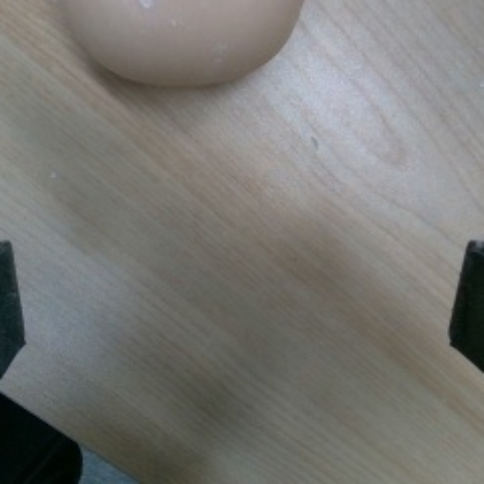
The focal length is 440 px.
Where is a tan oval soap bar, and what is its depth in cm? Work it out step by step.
Position in the image: (168, 43)
Endpoints: (79, 43), (283, 43)
Span in pixels = 283 − 79 = 204 px
Physical span ≈ 4.7 cm
Distance = focal length × physical span / span in pixels = 440 × 4.7 / 204 = 10.1 cm
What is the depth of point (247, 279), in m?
0.122
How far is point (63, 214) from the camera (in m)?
0.116
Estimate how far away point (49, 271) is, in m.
0.119
